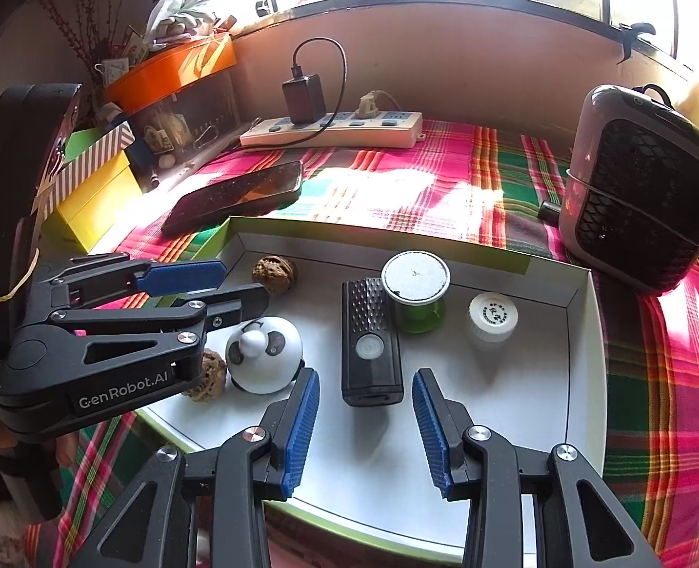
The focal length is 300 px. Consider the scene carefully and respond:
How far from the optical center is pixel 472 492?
0.059m

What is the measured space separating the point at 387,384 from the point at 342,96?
0.492m

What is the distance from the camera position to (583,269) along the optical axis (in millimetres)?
125

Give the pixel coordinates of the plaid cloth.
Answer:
(668, 364)

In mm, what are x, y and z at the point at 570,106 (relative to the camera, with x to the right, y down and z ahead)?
(323, -273, 298)

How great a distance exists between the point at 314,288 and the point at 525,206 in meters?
0.191

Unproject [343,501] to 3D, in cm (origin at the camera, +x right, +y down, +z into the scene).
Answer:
(-0.4, 9.5, 10.7)

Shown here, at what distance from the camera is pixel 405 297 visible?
0.448 ft

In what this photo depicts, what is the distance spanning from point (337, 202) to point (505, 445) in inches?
8.94

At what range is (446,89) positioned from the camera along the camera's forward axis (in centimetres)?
37.9

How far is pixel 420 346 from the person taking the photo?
0.153m

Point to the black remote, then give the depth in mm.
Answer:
(371, 345), 134 mm

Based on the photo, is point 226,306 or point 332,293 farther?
point 332,293

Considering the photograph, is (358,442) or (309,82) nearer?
(358,442)

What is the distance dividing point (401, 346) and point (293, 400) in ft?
0.253

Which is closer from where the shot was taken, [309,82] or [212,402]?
[212,402]

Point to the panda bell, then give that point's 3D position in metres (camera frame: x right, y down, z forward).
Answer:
(264, 359), at (-0.043, 0.037, 0.143)

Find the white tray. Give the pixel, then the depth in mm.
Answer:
(580, 345), 120 mm

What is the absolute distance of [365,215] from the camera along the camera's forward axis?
23.5cm

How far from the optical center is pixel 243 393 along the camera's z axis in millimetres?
150

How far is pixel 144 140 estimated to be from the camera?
0.445 metres
